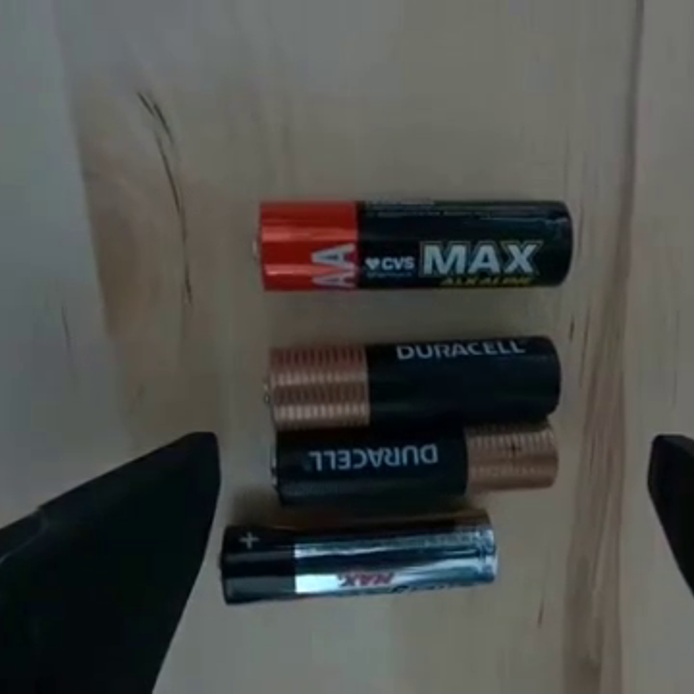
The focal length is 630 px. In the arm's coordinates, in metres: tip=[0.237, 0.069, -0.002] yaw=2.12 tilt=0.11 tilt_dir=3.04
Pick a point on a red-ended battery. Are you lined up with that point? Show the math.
Red-ended battery: at (373, 243)
Spot straight below the gripper: (436, 458)
Offset right in the image ~ -0.011 m
Offset up in the image ~ 0.037 m
Image right, in the arm's axes = (cos(yaw), sin(yaw)) = (cos(2.12), sin(2.12)) = (-0.522, 0.853)
Image up, in the arm's axes = (-sin(yaw), cos(yaw)) = (-0.853, -0.522)
Move = offset right * image right + offset up * image up = -0.011 * (-0.522, 0.853) + 0.037 * (-0.853, -0.522) = (-0.026, -0.029) m
New position = tip + move = (0.237, 0.069) + (-0.026, -0.029) = (0.211, 0.040) m
Distance to move = sqrt((-0.026)**2 + (-0.029)**2) = 0.039 m
Lined up (within 0.02 m)? 0.039 >= 0.02, so no
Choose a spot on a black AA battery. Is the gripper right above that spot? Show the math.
Black AA battery: at (471, 382)
Spot straight below the gripper: (436, 458)
Offset right in the image ~ 0.005 m
Offset up in the image ~ 0.014 m
Image right, in the arm's axes = (cos(yaw), sin(yaw)) = (cos(2.12), sin(2.12)) = (-0.522, 0.853)
Image up, in the arm's axes = (-sin(yaw), cos(yaw)) = (-0.853, -0.522)
Move = offset right * image right + offset up * image up = 0.005 * (-0.522, 0.853) + 0.014 * (-0.853, -0.522) = (-0.015, -0.003) m
New position = tip + move = (0.237, 0.069) + (-0.015, -0.003) = (0.222, 0.066) m
Distance to move = sqrt((-0.015)**2 + (-0.003)**2) = 0.015 m
Lined up (within 0.02 m)? 0.015 < 0.02, so yes
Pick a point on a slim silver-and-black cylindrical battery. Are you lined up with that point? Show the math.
Slim silver-and-black cylindrical battery: at (398, 556)
Spot straight below the gripper: (436, 458)
Offset right in the image ~ -0.007 m
Offset up in the image ~ -0.018 m
Image right, in the arm's axes = (cos(yaw), sin(yaw)) = (cos(2.12), sin(2.12)) = (-0.522, 0.853)
Image up, in the arm's axes = (-sin(yaw), cos(yaw)) = (-0.853, -0.522)
Move = offset right * image right + offset up * image up = -0.007 * (-0.522, 0.853) + (-0.018) * (-0.853, -0.522) = (0.019, 0.003) m
New position = tip + move = (0.237, 0.069) + (0.019, 0.003) = (0.256, 0.072) m
Distance to move = sqrt(0.019**2 + 0.003**2) = 0.019 m
Lined up (within 0.02 m)? 0.019 < 0.02, so yes
